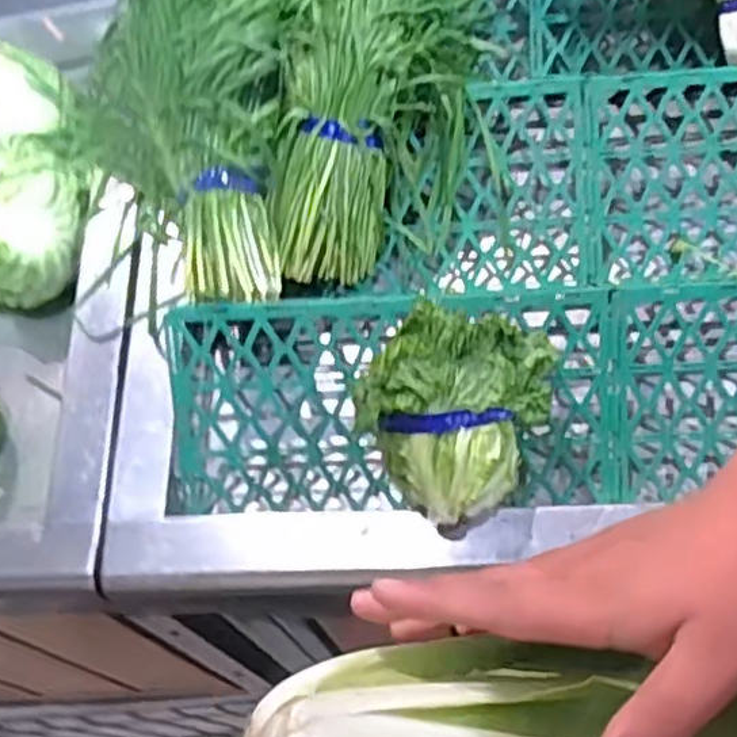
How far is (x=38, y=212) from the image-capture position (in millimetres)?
817

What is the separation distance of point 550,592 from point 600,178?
1.942ft

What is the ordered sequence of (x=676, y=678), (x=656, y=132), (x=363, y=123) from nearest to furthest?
(x=676, y=678), (x=363, y=123), (x=656, y=132)

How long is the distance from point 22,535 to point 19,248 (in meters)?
0.27

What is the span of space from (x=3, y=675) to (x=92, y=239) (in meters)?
0.72

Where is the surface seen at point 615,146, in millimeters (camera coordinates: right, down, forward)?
(249, -222, 823)

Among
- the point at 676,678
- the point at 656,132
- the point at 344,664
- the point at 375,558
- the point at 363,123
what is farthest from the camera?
the point at 656,132

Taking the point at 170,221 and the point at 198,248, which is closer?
the point at 198,248

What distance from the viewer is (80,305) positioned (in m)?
0.80

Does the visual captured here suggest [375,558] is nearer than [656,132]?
Yes

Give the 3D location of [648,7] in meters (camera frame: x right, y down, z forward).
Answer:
(0.298, -0.383, 0.875)

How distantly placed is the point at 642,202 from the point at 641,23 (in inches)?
8.19

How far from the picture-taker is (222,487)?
2.472ft

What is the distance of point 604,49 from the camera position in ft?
2.90

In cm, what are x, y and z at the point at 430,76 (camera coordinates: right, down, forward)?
(5.7, -26.3, 76.0)

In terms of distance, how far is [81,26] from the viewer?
1.10 meters

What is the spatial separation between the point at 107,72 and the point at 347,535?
0.54 metres

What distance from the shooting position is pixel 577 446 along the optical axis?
2.355 ft

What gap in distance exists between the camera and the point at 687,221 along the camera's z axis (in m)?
0.79

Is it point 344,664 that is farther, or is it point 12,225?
point 12,225

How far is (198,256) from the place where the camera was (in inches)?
28.77

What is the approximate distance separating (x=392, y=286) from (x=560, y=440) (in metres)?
0.23

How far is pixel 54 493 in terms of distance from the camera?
744 millimetres
